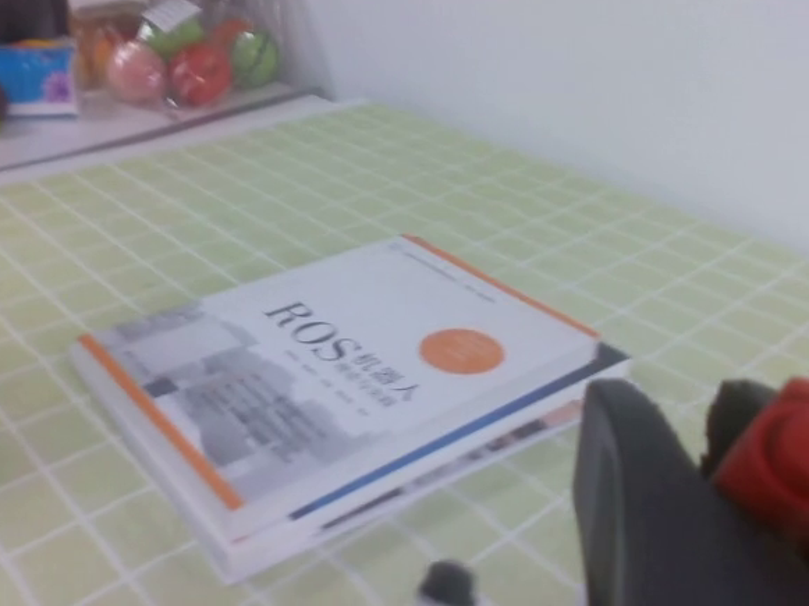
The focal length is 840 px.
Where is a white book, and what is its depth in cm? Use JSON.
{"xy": [302, 390], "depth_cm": 46.8}
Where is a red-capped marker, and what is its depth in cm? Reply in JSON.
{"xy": [763, 472], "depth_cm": 10.3}
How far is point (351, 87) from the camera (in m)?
1.148
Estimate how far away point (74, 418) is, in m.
0.501
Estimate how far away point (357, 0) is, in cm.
108.4
